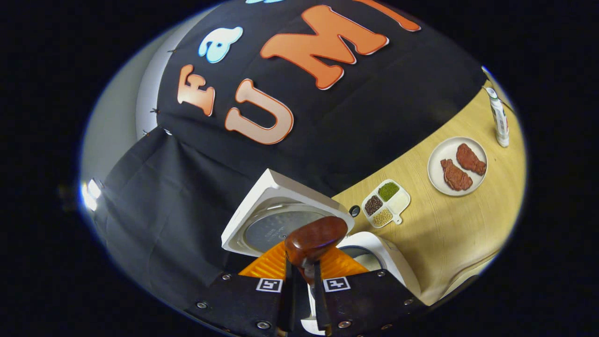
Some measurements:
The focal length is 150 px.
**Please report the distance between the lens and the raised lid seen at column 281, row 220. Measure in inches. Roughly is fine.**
9 inches

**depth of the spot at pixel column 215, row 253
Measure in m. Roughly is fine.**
0.64 metres

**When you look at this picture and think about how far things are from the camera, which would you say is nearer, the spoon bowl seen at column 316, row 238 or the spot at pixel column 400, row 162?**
the spoon bowl seen at column 316, row 238

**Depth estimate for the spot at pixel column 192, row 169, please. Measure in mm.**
766 millimetres

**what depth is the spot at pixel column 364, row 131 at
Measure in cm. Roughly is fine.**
52 centimetres

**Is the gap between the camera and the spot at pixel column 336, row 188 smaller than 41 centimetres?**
no

